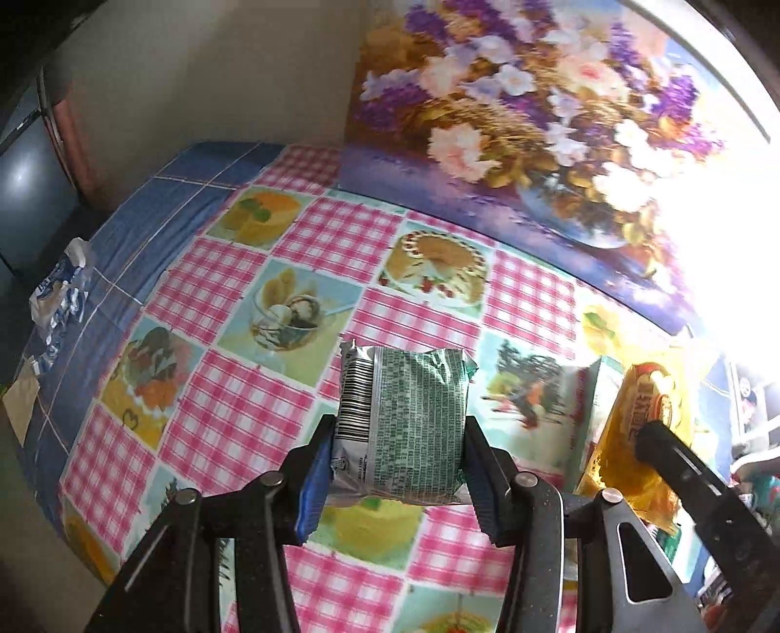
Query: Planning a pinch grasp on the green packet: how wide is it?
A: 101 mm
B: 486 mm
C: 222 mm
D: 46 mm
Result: D
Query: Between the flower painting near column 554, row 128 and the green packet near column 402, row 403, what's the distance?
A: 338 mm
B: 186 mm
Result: A
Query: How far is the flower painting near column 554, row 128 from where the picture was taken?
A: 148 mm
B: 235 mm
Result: B
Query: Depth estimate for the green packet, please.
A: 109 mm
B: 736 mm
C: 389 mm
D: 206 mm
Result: A
